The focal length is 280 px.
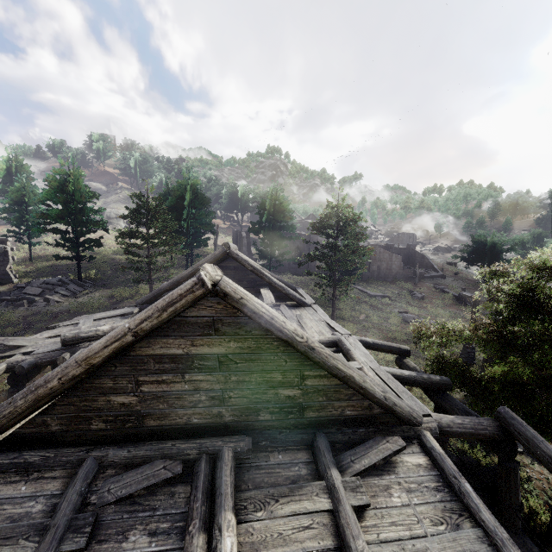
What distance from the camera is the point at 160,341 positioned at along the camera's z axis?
15.8ft

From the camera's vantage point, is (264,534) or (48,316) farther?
(48,316)

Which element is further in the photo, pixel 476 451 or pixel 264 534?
pixel 476 451

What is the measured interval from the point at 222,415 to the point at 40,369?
830 cm

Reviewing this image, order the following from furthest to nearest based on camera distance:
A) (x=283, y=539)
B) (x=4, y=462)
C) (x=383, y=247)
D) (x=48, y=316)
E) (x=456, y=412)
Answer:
1. (x=383, y=247)
2. (x=48, y=316)
3. (x=456, y=412)
4. (x=4, y=462)
5. (x=283, y=539)

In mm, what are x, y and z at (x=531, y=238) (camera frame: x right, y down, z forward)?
(71229, -10450, 76875)

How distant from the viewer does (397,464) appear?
5.18m

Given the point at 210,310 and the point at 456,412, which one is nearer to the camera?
the point at 210,310

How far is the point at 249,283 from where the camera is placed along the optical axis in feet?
62.2

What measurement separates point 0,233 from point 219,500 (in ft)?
188

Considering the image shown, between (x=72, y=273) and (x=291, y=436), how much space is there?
3191 centimetres

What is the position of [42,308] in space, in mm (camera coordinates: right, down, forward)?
(-18082, 2507, 21391)

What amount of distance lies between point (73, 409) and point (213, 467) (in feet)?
8.68

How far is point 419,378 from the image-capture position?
839 cm

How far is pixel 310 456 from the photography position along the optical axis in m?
5.17

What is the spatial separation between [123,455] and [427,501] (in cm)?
520

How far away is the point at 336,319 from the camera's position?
25.5 m

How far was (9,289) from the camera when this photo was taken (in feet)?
78.0

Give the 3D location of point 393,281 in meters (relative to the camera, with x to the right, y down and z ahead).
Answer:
(19.96, 0.95, 46.78)

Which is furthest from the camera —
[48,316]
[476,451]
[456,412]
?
[48,316]

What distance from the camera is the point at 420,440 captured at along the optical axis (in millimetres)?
5660

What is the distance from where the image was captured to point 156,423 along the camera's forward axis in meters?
5.08

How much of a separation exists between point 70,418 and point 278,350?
3841mm
